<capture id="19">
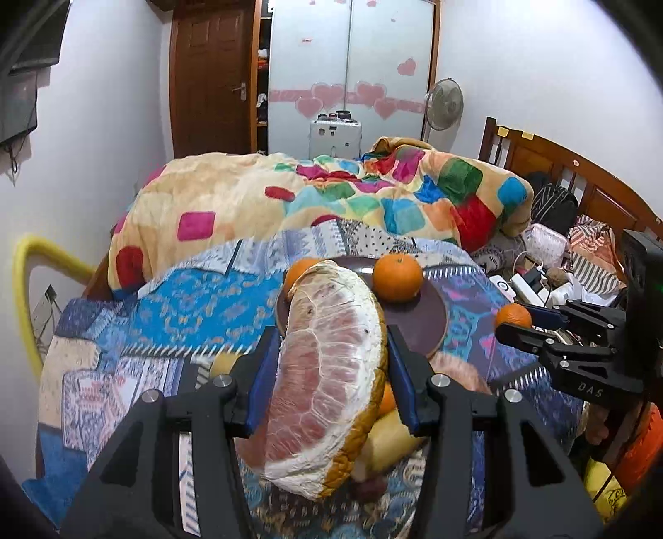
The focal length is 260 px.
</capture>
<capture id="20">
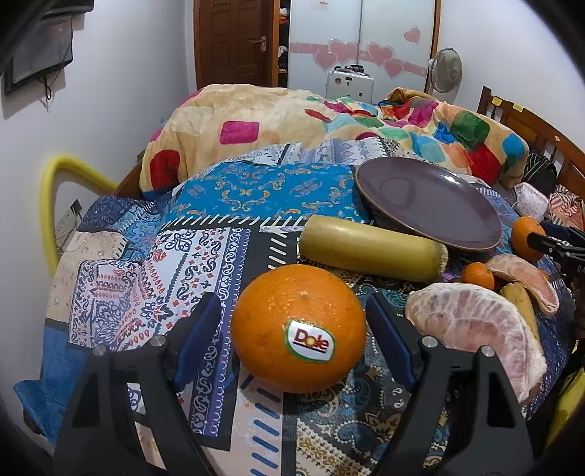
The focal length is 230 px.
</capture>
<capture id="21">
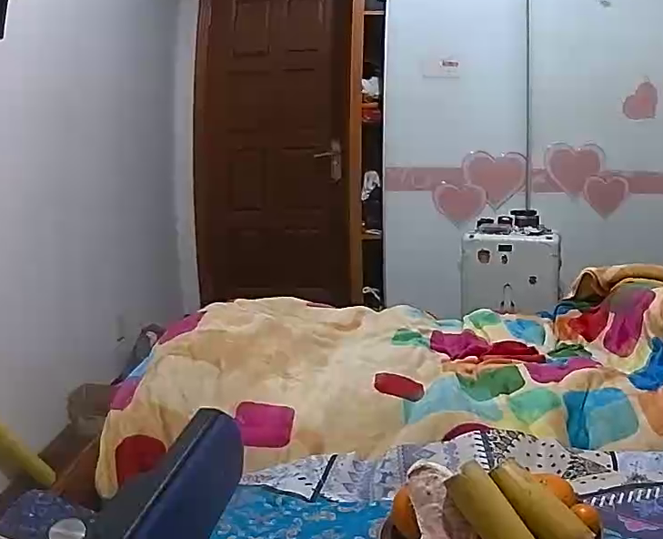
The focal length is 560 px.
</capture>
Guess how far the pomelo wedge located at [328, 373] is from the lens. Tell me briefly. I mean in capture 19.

Maybe 0.096 m.

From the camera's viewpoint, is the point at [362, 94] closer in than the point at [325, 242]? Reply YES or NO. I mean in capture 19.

NO

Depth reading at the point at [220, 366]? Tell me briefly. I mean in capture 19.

About 0.198 m.

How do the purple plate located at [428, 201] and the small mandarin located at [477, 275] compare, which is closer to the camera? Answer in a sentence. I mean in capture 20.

The small mandarin is nearer.

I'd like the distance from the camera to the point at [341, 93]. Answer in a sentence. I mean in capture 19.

That's 1.708 m.

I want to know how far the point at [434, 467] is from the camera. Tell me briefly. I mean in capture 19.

Maybe 0.043 m.

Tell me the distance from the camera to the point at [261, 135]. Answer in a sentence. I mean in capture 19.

It's about 1.827 m away.

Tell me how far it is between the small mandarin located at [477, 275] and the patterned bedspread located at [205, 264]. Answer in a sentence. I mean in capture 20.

It's about 0.220 m.

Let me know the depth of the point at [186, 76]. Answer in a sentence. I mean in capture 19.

It's 1.653 m away.

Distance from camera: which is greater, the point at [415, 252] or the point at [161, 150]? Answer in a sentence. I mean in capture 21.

The point at [161, 150] is the farther one.

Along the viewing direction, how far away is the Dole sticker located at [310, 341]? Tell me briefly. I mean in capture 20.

About 0.079 m from the camera.

